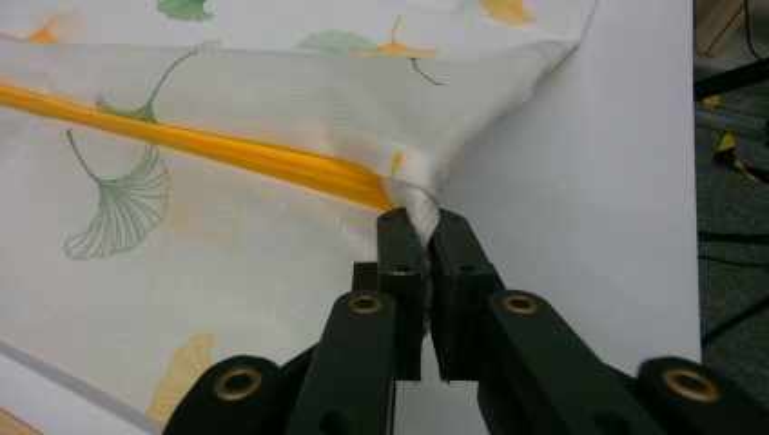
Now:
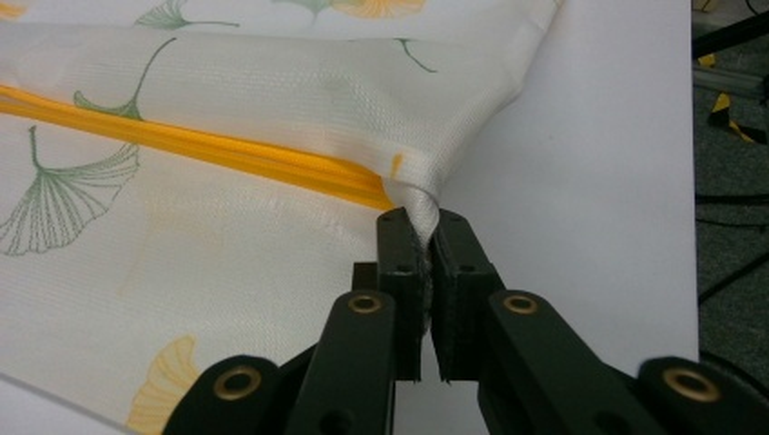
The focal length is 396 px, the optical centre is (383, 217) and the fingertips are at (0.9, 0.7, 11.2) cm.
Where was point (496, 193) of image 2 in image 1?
[508, 224]
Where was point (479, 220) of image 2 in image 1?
[491, 244]
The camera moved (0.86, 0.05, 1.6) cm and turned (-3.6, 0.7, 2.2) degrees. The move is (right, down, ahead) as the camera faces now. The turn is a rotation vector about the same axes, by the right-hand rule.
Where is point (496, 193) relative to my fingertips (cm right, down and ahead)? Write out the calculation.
In image 1: (508, 224)
Lens distortion: small
Without the rotation = (508, 224) rotated by (3.6, -0.7, -2.2) degrees = (503, 194)
Disparity in x = 503 - 496 = 7 px, too small to triangulate
Depth ≈ 16.7 cm
Right of the camera = (x - centre x) × depth / focal length = (496 - 383) × 16.7 / 396 = 4.8 cm
Down from the camera = (y - centre y) × depth / focal length = (193 - 217) × 16.7 / 396 = -1.0 cm
Offset = (right, down, depth) - fingertips = (4.8, -1.0, 16.7) - (0.9, 0.7, 11.2) = (3.9, -1.7, 5.5) cm
Would closing now pinch that exact spot? no
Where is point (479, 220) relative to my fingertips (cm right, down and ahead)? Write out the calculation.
In image 1: (491, 244)
Lens distortion: small
Without the rotation = (491, 244) rotated by (3.6, -0.7, -2.2) degrees = (486, 215)
Disparity in x = 486 - 479 = 7 px, too small to triangulate
Depth ≈ 16.0 cm
Right of the camera = (x - centre x) × depth / focal length = (479 - 383) × 16.0 / 396 = 3.9 cm
Down from the camera = (y - centre y) × depth / focal length = (220 - 217) × 16.0 / 396 = 0.1 cm
Offset = (right, down, depth) - fingertips = (3.9, 0.1, 16.0) - (0.9, 0.7, 11.2) = (3.0, -0.6, 4.8) cm
Would closing now pinch that exact spot? no
